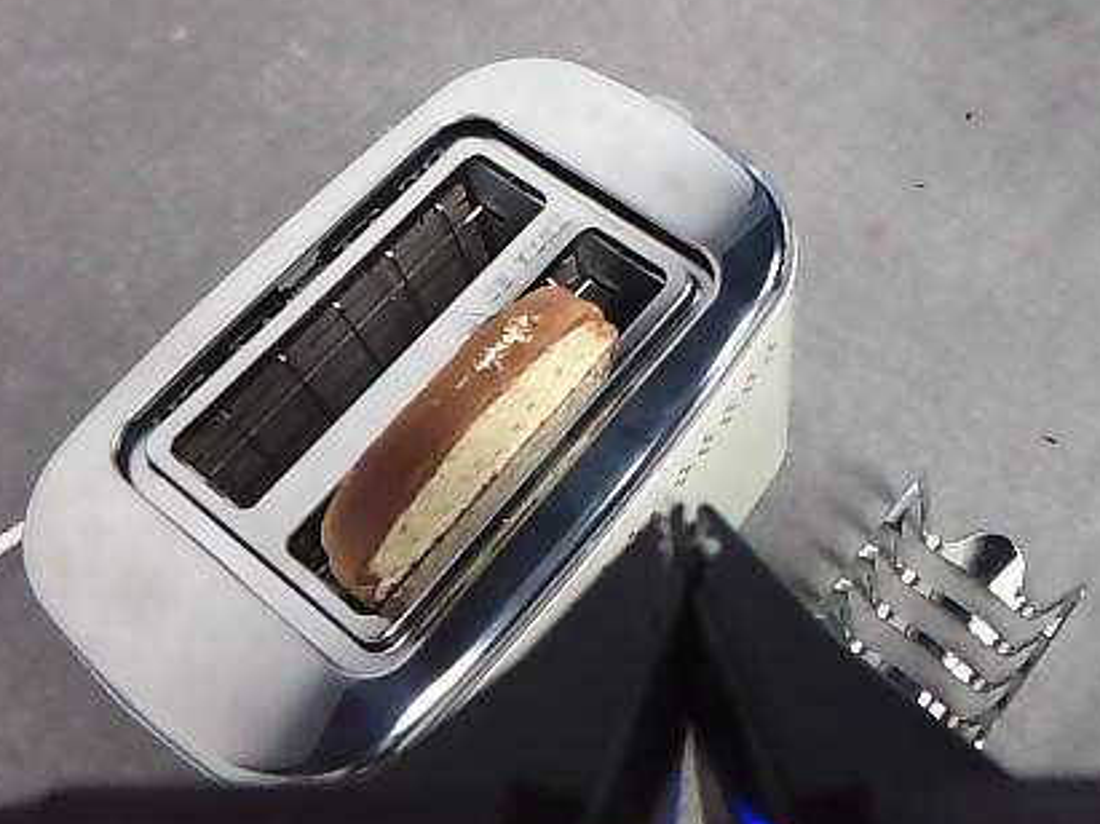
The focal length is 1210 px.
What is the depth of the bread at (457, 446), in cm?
31.9
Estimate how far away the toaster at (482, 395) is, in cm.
36.7
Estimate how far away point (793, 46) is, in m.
0.675
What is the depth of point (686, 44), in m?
0.681
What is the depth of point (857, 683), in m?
0.092
